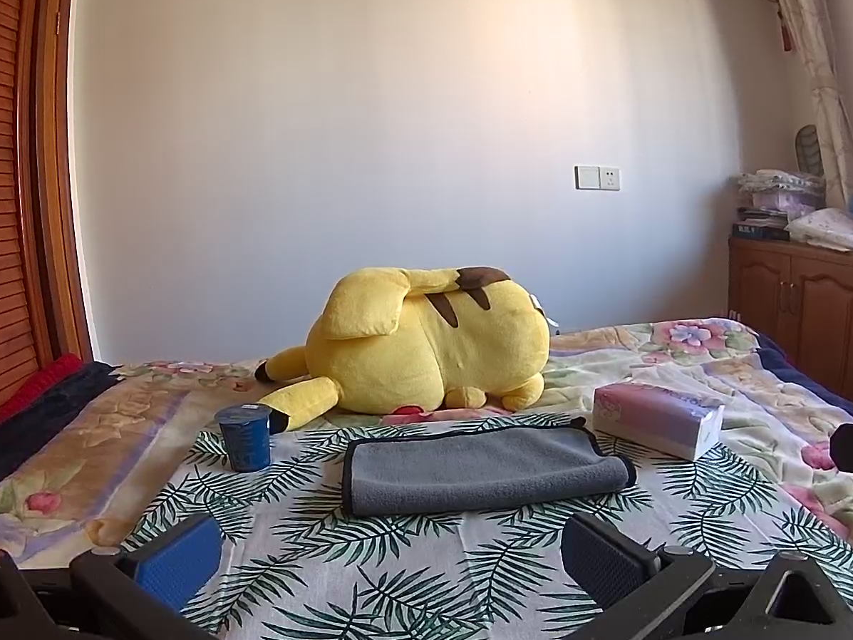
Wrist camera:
Assuming grippers parked at each side edge of the image and the closer one picks things up, will the right gripper pick up the dark blue cup?
Answer:
No.
If the dark blue cup were moved slightly rightward in the frame, would it get farther from the yellow plush toy in the image?
Answer:
No.
